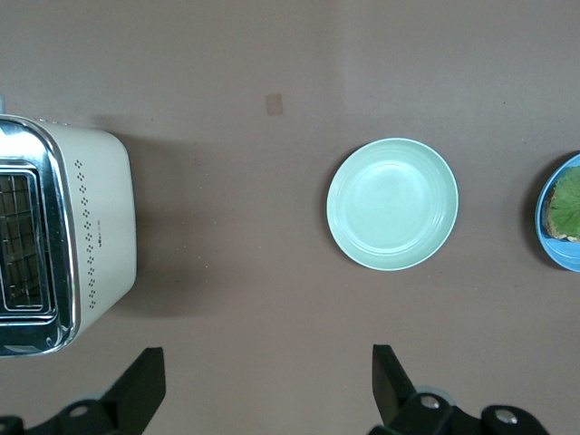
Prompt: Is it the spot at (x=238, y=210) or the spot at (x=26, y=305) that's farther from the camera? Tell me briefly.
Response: The spot at (x=238, y=210), I'd say.

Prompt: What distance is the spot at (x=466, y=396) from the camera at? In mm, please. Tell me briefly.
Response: 612mm.

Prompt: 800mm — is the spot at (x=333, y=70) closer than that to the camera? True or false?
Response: True

